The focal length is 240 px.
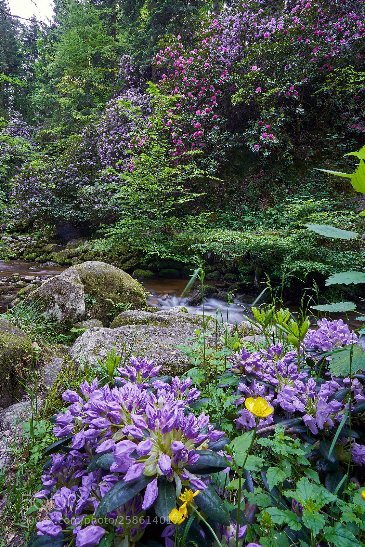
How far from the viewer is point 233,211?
835 centimetres

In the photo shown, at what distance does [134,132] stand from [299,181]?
6557 mm

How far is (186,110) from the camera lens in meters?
8.63

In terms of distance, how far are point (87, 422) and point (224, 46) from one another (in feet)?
36.6

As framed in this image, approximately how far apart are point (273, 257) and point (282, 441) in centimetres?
521

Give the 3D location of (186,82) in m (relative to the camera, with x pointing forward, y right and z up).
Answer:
(8.36, 0.14, 6.59)

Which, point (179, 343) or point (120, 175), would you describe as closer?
point (179, 343)

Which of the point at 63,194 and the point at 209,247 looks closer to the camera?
the point at 209,247

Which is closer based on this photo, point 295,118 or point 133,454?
point 133,454

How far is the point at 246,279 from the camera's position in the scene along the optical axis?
6.22 m

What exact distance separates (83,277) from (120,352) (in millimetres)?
2800

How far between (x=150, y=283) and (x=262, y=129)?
6039 mm

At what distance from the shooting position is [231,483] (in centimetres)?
71

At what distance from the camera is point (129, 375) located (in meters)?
0.96

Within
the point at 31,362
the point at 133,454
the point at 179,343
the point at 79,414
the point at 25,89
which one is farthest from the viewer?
the point at 25,89

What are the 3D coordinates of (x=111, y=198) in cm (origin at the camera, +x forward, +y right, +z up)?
(906, -265, 280)

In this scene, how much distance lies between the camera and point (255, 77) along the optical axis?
748 centimetres

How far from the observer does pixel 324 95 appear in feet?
25.8

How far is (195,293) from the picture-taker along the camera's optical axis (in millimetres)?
5949

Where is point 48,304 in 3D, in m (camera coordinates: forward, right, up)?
(3.56, -1.96, -0.45)

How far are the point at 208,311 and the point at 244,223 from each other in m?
3.57

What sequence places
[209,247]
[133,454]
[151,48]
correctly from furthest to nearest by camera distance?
[151,48] > [209,247] > [133,454]

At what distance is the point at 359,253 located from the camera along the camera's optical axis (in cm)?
455
